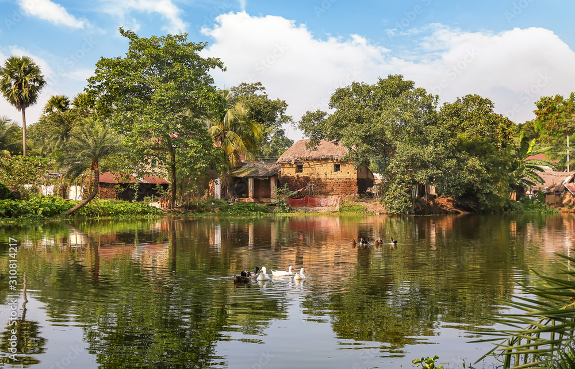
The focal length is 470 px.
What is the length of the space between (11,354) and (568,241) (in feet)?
68.3

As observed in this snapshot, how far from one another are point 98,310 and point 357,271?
6.91m

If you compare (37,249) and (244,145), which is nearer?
(37,249)

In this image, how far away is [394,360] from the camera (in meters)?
6.36

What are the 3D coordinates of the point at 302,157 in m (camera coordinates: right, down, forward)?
(1.53, -2.69, 47.31)

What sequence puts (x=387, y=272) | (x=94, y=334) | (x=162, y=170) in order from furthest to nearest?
(x=162, y=170), (x=387, y=272), (x=94, y=334)

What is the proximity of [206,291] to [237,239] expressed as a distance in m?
10.6

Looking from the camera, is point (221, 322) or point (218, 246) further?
point (218, 246)

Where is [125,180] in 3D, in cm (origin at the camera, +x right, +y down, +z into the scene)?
(-1226, -33, 3547)

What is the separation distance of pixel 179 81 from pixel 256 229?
13.6m

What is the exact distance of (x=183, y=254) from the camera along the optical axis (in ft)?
53.3

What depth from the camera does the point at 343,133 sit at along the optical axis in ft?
135

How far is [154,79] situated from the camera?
3375 cm

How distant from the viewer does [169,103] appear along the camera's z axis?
3416 cm

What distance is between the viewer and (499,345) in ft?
7.41

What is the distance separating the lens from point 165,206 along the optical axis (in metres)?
36.5

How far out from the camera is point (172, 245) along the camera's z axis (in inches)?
732

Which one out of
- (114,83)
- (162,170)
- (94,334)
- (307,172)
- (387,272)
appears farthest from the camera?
(307,172)

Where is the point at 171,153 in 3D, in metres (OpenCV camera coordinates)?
(-8.48, -2.29, 34.38)

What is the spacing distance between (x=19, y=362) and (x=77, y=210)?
26.8m

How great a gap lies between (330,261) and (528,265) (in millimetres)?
5763

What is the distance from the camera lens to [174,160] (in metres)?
34.5

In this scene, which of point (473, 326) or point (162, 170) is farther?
point (162, 170)
